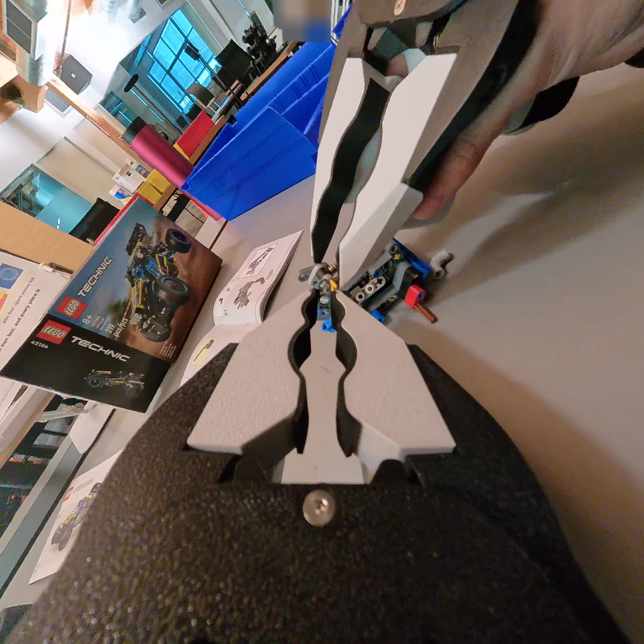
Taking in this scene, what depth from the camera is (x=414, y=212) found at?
0.133m

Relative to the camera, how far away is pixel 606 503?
0.092 metres

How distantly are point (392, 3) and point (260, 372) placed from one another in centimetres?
15.1

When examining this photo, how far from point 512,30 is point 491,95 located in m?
0.015

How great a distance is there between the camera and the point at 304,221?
1.151ft

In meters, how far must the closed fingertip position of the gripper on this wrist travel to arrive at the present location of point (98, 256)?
0.326

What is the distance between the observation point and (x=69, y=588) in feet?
0.143

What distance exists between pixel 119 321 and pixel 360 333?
1.141 feet

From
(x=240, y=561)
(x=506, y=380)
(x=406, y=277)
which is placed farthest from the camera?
(x=406, y=277)

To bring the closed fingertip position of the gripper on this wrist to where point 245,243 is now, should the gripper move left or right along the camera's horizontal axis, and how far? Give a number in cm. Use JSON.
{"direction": "left", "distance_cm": 12.6}

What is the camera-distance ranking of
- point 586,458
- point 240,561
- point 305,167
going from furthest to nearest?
point 305,167, point 586,458, point 240,561

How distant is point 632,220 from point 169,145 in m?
0.695

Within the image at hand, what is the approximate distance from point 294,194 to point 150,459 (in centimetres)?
42.6

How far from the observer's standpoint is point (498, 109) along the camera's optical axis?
10.2 centimetres

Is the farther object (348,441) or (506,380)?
(506,380)

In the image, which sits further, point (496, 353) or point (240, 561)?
point (496, 353)

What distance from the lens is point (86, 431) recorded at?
1.487 feet

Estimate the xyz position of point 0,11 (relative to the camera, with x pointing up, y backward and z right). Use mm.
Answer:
(3991, -3470, -4133)

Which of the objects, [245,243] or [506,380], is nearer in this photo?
[506,380]

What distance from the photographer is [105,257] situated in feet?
1.081

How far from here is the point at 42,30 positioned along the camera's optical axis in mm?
3493

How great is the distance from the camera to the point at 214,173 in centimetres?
45.6

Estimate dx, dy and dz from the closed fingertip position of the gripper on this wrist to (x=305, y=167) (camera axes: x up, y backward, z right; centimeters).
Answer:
(21.6, -25.1, -2.5)

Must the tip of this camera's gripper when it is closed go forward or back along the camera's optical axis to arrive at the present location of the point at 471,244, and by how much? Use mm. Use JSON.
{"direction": "forward", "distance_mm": 25}

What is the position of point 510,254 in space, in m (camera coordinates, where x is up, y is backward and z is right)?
(0.040, -0.158, 0.110)

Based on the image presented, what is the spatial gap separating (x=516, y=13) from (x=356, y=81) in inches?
2.73

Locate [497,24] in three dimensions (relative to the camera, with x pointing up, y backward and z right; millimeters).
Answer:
(89, -81, 52)
